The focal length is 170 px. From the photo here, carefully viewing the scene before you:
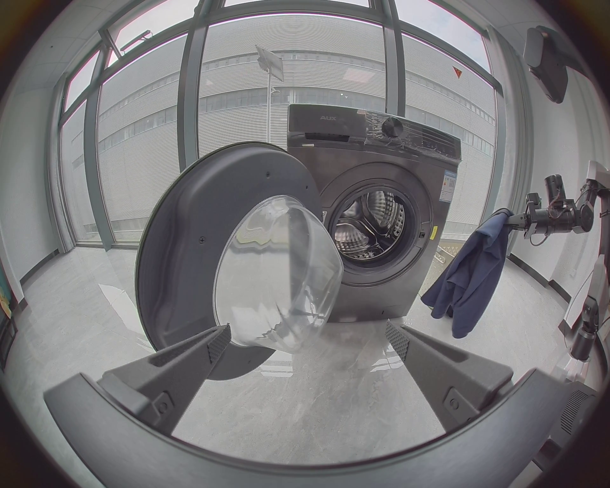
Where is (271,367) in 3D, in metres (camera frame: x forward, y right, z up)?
(0.531, -0.125, -0.474)

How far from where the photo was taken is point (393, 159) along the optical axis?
419mm

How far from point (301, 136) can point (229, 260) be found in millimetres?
380

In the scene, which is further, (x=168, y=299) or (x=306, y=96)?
(x=306, y=96)

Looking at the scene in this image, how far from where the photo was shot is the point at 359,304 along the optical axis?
66.9 centimetres

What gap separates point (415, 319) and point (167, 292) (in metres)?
1.00

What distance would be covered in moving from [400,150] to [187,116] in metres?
1.32

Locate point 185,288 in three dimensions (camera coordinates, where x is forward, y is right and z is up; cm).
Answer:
(14.5, -12.4, -4.7)

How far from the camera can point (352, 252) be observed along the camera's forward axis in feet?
2.32

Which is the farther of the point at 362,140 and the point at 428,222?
the point at 428,222

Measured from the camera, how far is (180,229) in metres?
0.14

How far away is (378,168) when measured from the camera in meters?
0.44

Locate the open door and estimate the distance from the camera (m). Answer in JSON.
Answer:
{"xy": [217, 255], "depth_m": 0.177}

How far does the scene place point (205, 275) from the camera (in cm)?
16.7

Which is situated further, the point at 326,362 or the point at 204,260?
the point at 326,362

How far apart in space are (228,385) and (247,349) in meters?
0.40

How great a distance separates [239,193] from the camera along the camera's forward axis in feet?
0.61

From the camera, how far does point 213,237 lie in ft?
0.55
